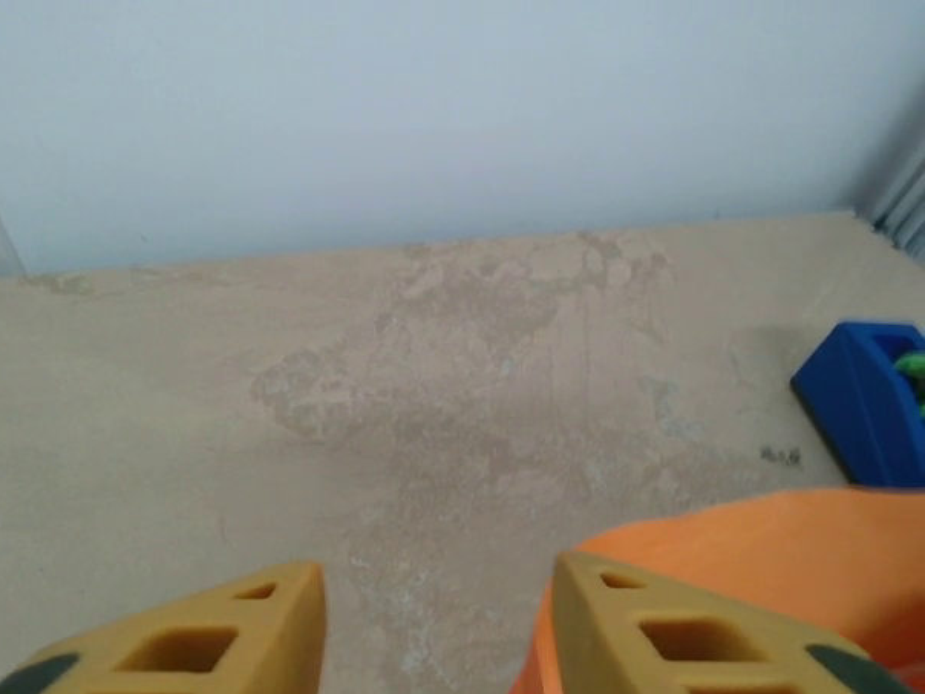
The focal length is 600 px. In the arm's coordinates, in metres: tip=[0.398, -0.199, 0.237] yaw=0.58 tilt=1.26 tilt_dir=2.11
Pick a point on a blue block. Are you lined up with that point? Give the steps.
Blue block: pixel (869, 402)
Going straight down, the gripper lands: below the picture
Offset right in the picture ≈ 0.307 m
Offset up in the picture ≈ 0.219 m
Picture right, in the arm's axes = (cos(yaw), sin(yaw)) = (cos(0.58), sin(0.58)) = (0.836, 0.548)
Picture up, in the arm's axes = (-sin(yaw), cos(yaw)) = (-0.548, 0.836)
Move = offset right × picture right + offset up × picture up = 0.307 × (0.836, 0.548) + 0.219 × (-0.548, 0.836) = (0.137, 0.351) m
Target = tip + move = (0.398, -0.199) + (0.137, 0.351) = (0.535, 0.152) m
Length of the move = √(0.137² + 0.351²) = 0.377 m
Lined up (within 0.02 m)? 0.377 ≥ 0.02, so no
